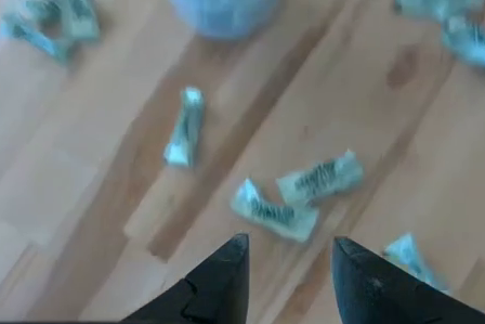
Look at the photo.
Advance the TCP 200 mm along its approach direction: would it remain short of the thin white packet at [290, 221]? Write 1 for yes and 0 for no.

0

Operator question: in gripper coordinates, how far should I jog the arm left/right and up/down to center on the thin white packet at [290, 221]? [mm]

9 to the right, 49 down

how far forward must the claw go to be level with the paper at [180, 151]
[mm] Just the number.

164

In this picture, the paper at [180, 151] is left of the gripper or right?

left

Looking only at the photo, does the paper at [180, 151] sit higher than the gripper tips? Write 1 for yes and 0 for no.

1

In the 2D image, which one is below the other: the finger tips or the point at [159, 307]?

the point at [159, 307]

